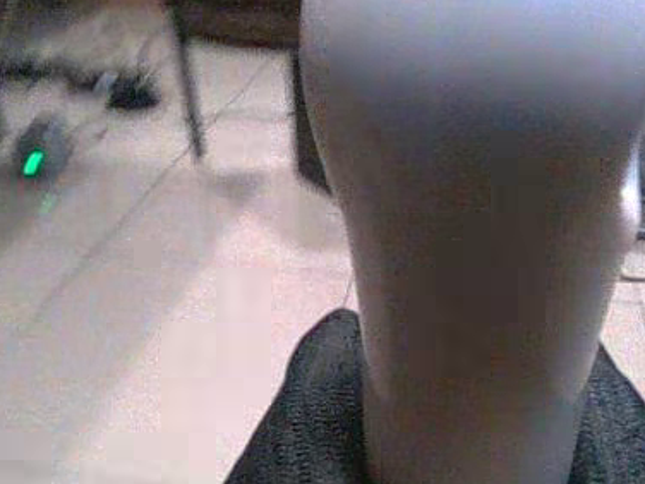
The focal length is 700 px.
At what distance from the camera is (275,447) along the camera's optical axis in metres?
0.07

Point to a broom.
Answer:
(494, 211)

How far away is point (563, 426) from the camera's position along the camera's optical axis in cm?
5.7

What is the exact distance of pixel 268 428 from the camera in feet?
0.25

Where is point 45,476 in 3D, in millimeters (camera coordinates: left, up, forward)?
(349, -297, 894)

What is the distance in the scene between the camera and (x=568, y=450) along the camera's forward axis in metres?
0.06

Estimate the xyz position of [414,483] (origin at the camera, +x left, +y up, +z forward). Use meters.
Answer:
(-0.008, -0.020, 0.057)

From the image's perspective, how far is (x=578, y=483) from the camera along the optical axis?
0.202 ft

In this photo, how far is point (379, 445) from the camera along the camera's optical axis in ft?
0.19

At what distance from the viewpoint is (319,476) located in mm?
60

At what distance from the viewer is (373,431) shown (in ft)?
0.19
